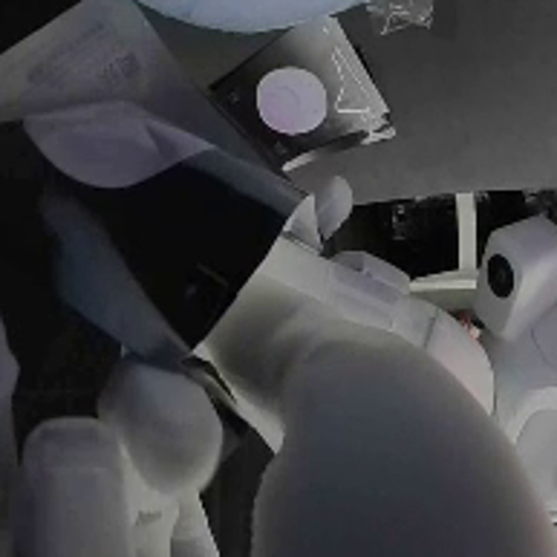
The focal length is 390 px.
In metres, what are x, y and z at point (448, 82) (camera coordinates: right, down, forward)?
(0.191, -0.185, 0.415)

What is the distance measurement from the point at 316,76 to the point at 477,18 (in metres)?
0.171

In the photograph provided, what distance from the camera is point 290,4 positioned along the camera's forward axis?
0.129m

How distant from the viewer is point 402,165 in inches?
22.85

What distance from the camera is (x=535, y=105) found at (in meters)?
0.417

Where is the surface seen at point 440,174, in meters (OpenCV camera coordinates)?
(0.251, -0.138, 0.591)

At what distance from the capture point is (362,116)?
0.447 metres

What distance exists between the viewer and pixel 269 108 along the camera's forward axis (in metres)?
0.457

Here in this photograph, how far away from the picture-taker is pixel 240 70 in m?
0.426

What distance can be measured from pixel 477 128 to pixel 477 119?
15 mm

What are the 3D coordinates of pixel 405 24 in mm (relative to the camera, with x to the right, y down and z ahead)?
(122, -201, 353)

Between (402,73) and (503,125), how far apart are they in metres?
0.159

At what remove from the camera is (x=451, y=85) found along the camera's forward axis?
419 millimetres

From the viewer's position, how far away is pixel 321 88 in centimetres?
42.7

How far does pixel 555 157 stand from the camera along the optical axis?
1.625ft
